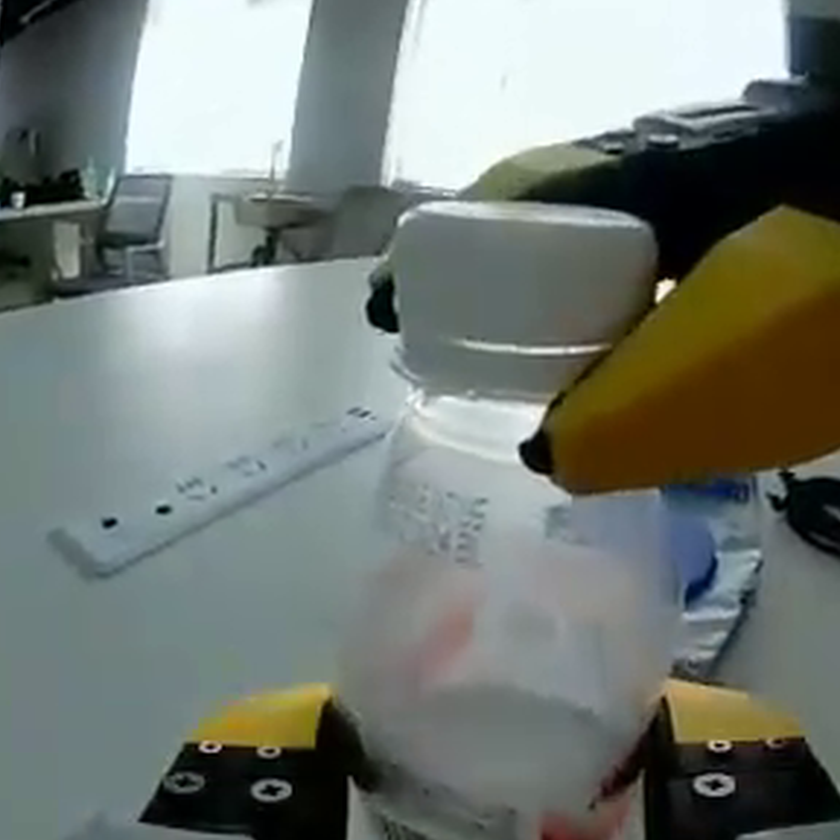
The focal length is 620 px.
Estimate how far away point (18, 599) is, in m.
0.213
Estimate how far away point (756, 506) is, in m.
0.388
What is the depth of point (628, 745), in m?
0.083
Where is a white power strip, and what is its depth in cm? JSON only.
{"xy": [112, 541], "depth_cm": 26.9}
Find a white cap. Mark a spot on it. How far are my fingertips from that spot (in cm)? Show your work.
Where the fingertips would meet: pixel (484, 655), depth ≈ 12.4 cm
White cap: pixel (514, 293), depth ≈ 6.8 cm
Ahead = object depth - fingertip depth = 6.8 - 12.4 = -5.6 cm
Right of the fingertips ≈ 0.5 cm
Down from the fingertips ≈ -6.4 cm
Straight-line distance = √(ahead² + right² + down²) = √((-5.6)² + 0.5² + (-6.4)²) = 8.5 cm
